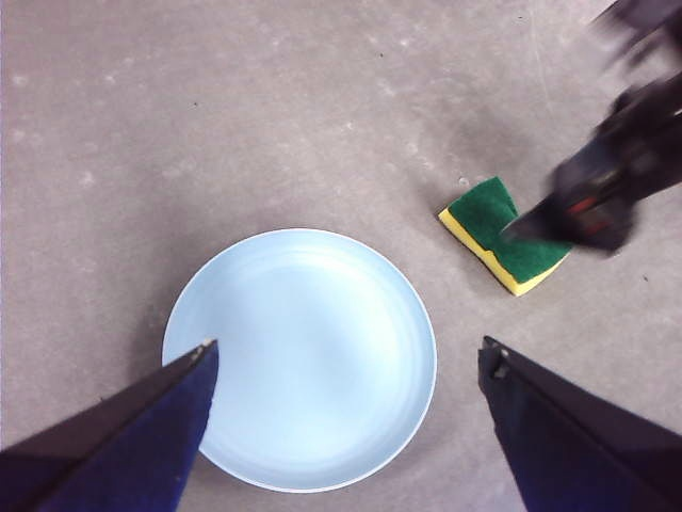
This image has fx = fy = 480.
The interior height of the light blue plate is 2.0 centimeters.
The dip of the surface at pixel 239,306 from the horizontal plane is 5 degrees.
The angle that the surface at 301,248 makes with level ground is 41 degrees.
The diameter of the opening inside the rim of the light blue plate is 19.0 centimeters.
